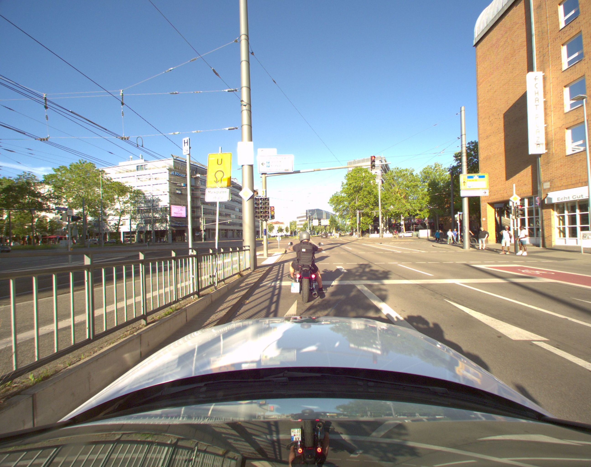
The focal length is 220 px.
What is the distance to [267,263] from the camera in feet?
37.2

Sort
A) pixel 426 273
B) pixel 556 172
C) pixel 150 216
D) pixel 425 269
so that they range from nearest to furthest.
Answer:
pixel 426 273 < pixel 425 269 < pixel 556 172 < pixel 150 216

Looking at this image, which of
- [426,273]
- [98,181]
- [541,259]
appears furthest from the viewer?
[98,181]

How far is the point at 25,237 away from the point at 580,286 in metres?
122

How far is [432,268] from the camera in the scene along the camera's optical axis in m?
9.36

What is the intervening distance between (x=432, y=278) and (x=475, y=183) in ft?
50.8

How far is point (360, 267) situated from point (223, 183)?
6.84m

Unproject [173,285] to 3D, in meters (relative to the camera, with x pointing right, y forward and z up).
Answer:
(-1.96, 3.43, -0.81)

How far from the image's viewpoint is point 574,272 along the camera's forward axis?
795 cm

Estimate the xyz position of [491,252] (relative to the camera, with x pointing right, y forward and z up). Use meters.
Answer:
(13.14, 15.16, -1.37)

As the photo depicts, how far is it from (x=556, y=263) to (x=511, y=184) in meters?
11.5

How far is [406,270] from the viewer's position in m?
8.91

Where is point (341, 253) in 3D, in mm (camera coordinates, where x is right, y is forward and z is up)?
(3119, 16514, -1558)

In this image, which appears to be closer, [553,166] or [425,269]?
[425,269]

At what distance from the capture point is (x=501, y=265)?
31.7 feet

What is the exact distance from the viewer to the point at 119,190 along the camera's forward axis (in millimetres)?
51620

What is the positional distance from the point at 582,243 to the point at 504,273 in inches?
370

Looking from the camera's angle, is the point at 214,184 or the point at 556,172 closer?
the point at 214,184

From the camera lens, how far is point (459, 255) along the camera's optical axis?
546 inches

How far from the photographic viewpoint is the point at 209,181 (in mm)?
5502

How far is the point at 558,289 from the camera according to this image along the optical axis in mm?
5675

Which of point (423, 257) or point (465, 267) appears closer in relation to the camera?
point (465, 267)

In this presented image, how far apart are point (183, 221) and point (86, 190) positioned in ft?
75.9
